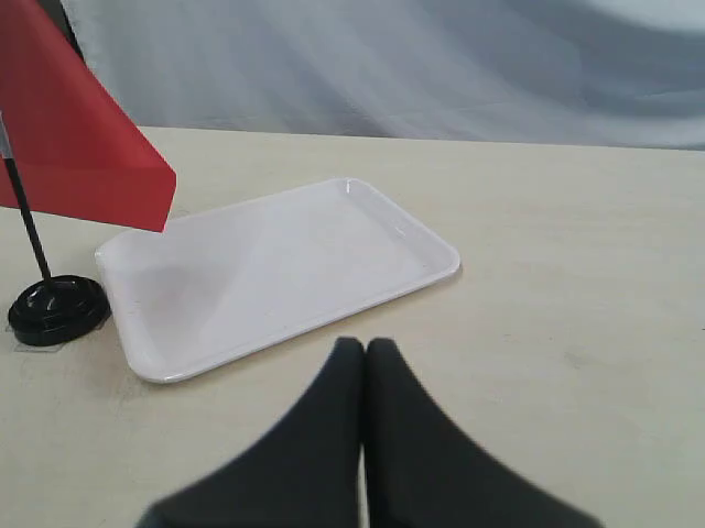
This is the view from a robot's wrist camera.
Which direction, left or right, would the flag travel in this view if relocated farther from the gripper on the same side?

Left.

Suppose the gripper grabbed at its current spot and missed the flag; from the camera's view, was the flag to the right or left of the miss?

Left.

